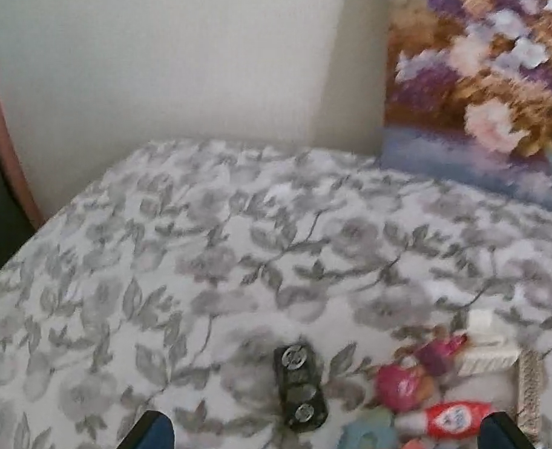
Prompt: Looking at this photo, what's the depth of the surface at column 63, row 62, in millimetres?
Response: About 819 mm

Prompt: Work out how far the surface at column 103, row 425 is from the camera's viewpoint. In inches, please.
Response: About 10.5 in

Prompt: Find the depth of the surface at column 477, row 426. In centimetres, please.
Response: About 20.6 cm

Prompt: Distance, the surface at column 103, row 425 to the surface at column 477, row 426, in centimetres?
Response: About 30.8 cm

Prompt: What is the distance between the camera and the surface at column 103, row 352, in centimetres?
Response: About 33.3 cm

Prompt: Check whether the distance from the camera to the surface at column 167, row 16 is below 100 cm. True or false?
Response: True

